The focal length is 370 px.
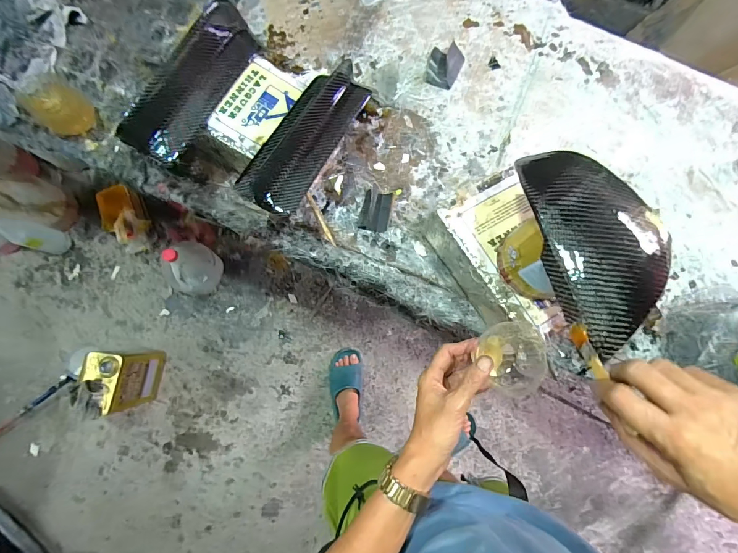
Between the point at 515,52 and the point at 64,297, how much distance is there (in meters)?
1.500

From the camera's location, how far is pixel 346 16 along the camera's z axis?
704 mm

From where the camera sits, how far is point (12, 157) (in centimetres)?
119.2

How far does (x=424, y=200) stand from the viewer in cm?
65.4

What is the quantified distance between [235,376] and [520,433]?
989 mm

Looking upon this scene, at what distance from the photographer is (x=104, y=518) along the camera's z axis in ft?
3.873

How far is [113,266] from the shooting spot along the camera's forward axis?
1306 mm

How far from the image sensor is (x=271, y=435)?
1244mm

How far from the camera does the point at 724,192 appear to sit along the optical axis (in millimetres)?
635

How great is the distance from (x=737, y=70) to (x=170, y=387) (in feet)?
7.320

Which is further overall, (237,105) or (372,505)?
(237,105)

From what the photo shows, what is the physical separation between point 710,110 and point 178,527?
1743 millimetres

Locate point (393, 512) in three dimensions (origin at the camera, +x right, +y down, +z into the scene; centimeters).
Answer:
(2.3, 22.3, 35.4)

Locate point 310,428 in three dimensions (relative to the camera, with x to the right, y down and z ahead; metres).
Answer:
(-0.194, 0.509, 1.257)

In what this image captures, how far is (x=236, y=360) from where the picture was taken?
50.35 inches

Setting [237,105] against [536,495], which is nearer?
[237,105]

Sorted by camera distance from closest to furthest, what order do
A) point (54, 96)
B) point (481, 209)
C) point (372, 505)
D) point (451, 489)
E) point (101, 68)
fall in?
point (372, 505)
point (451, 489)
point (481, 209)
point (54, 96)
point (101, 68)

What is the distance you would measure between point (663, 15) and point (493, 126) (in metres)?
1.080

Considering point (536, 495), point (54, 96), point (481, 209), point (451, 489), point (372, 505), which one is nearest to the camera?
point (372, 505)

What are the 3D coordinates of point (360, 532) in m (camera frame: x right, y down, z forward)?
(-0.007, 0.233, 0.343)

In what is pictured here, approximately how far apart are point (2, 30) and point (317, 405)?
3.804 ft

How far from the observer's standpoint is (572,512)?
1.199 m

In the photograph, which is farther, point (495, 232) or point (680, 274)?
point (680, 274)
